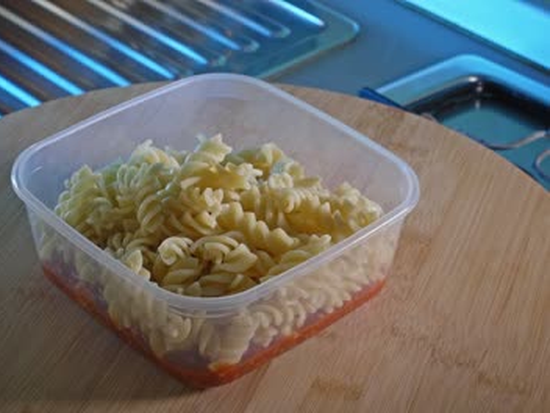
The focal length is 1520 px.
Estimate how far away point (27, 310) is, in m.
0.714
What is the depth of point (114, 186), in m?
0.725
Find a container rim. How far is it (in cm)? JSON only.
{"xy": [249, 293], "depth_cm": 64.5}
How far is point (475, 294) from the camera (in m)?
0.718
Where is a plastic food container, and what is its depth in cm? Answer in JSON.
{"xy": [247, 312], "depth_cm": 65.5}
